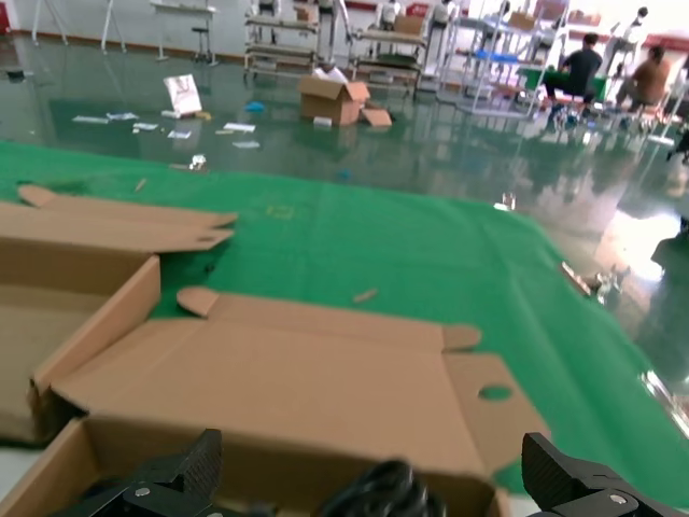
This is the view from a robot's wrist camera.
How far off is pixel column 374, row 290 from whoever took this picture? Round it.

Around 0.50 metres.

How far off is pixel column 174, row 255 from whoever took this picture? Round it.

Around 0.51 metres.

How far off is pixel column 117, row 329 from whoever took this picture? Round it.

Around 0.34 metres.

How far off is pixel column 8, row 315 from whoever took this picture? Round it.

Around 0.39 metres.

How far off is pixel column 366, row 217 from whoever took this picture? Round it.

Around 0.68 metres.

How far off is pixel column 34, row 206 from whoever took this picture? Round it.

Around 0.57 metres.

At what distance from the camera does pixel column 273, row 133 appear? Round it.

3.89 metres from the camera.

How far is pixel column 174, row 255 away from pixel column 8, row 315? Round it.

approx 0.17 metres

